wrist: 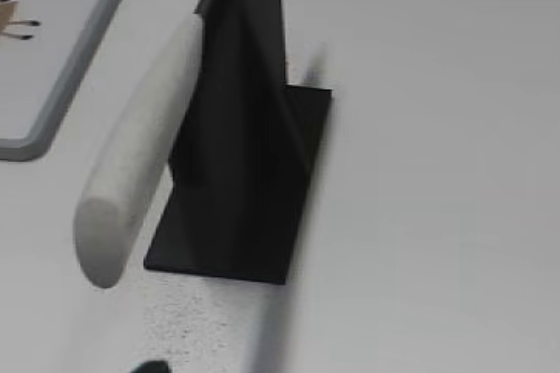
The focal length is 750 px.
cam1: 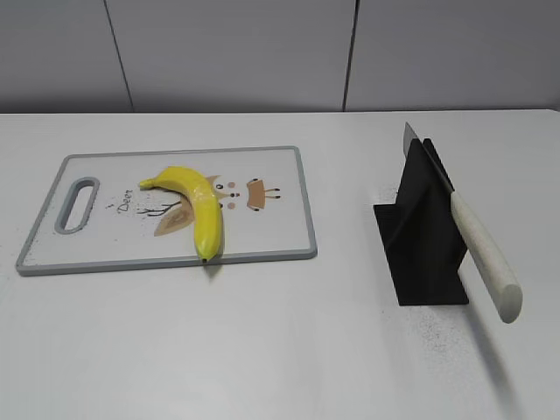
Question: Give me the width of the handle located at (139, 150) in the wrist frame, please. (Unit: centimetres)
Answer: around 2.2 cm

